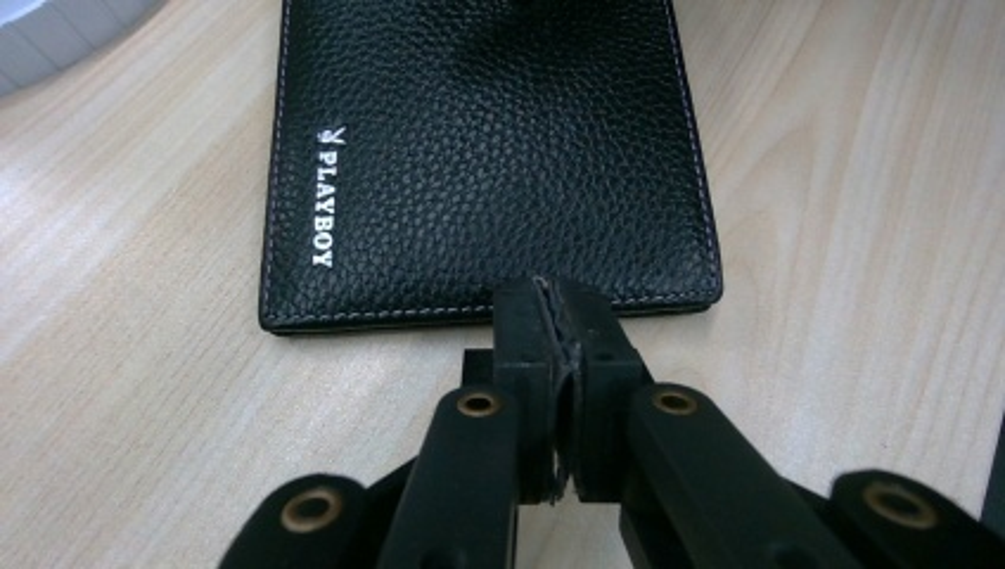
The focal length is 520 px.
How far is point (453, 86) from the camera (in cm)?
11.9
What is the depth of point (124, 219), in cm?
12.1
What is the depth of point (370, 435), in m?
0.105
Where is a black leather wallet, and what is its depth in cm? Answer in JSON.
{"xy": [487, 152], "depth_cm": 11.4}
